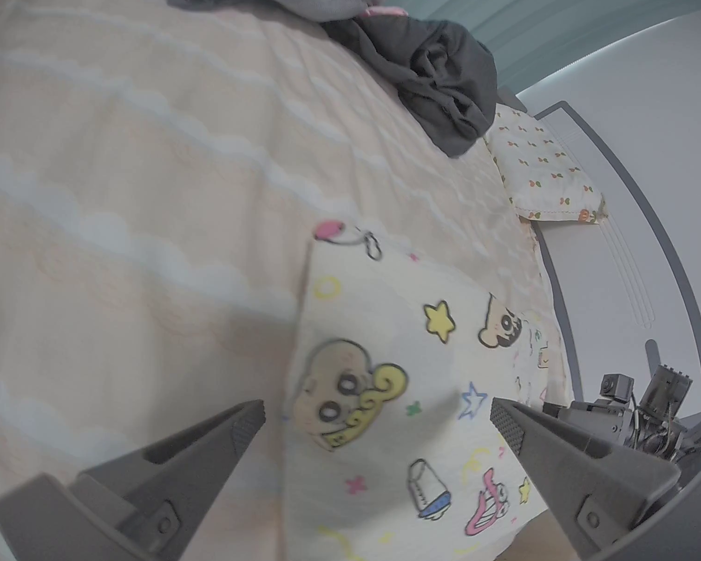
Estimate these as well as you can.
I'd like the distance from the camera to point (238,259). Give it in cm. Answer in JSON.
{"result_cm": 11}
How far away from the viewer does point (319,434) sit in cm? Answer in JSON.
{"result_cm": 9}
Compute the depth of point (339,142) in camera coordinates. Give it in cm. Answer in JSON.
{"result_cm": 19}
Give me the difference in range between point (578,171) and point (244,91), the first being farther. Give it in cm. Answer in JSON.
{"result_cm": 45}
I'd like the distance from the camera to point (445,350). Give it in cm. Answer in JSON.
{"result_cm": 11}
